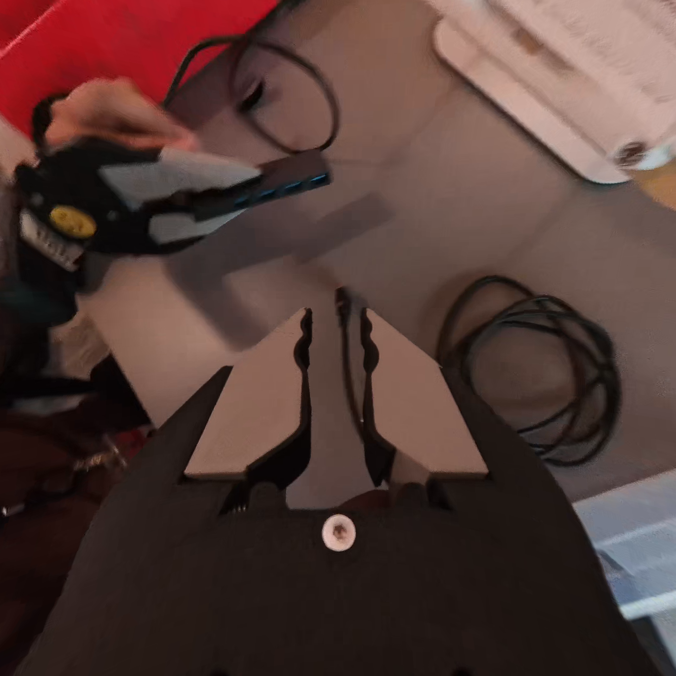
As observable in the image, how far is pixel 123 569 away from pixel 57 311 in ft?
0.68

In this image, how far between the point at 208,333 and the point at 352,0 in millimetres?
370

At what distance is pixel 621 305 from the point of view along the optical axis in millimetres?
234

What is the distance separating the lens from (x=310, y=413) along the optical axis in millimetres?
82

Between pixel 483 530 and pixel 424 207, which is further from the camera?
pixel 424 207

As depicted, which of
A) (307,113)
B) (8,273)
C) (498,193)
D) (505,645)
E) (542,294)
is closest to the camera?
(505,645)

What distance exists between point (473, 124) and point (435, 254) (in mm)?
125

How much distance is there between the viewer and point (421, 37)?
0.902ft

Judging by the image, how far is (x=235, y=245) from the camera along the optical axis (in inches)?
11.63

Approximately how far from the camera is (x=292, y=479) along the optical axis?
0.07 m

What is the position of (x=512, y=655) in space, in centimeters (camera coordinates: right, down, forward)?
(2.3, 4.2, 3.8)

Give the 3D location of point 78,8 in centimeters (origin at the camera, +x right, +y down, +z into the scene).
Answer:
(-20.3, -25.9, 22.2)

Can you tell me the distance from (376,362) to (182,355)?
26.5cm

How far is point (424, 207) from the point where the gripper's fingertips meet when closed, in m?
0.18

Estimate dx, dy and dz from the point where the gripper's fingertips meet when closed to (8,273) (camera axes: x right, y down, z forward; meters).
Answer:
(-0.188, -0.023, 0.010)

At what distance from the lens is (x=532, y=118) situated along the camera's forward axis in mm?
250

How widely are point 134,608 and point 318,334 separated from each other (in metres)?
0.24

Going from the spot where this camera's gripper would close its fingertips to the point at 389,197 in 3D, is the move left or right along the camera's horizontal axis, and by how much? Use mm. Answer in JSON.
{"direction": "right", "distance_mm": 50}

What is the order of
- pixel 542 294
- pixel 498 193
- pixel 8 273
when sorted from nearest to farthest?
pixel 8 273 < pixel 542 294 < pixel 498 193

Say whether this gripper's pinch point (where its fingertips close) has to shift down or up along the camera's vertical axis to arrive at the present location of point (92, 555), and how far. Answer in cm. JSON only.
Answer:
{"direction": "down", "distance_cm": 5.2}

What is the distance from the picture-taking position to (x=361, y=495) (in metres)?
0.26

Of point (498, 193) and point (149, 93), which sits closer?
point (498, 193)

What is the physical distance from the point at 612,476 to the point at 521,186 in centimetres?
25.4

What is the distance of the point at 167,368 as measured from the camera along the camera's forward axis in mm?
300

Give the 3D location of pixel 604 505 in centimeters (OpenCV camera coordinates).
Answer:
(20.6, 12.9, 21.9)

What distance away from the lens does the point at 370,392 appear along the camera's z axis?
0.283ft

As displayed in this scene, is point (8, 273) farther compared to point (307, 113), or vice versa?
point (307, 113)
